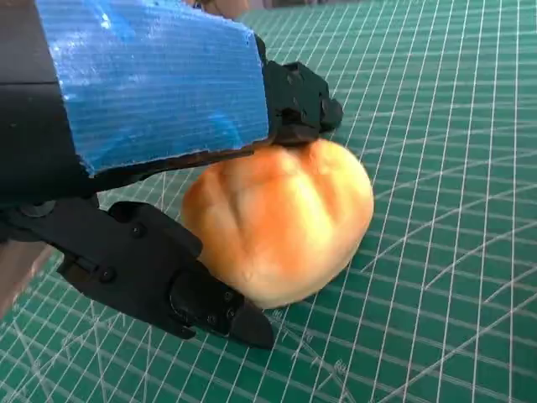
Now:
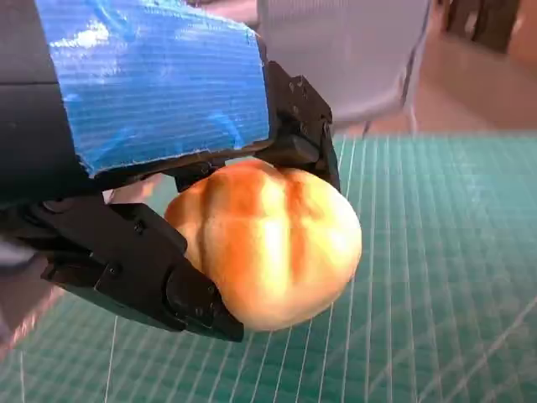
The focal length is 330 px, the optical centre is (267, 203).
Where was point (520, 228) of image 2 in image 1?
out of view
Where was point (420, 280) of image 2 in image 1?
[503, 168]
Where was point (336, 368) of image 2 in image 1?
[382, 264]
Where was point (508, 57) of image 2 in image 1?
out of view
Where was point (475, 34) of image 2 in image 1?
out of view
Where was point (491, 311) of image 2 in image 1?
out of view
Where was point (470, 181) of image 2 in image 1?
out of view
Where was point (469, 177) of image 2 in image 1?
out of view
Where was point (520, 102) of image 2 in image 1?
out of view
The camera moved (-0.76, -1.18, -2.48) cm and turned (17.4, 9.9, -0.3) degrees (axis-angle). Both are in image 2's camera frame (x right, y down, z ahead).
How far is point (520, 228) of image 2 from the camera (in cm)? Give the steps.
Same point in image 1: out of view, so can't triangulate
Depth by eye ~ 19.8 cm
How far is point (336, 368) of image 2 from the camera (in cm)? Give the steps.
Same point in image 1: (382, 264)
Lens distortion: small
Corrected for the turn = (382, 264) rotated by (-17.4, -9.9, 0.3) degrees = (329, 372)
Disparity in x = 329 - 336 = -7 px, too small to triangulate
Depth by eye ~ 14.9 cm
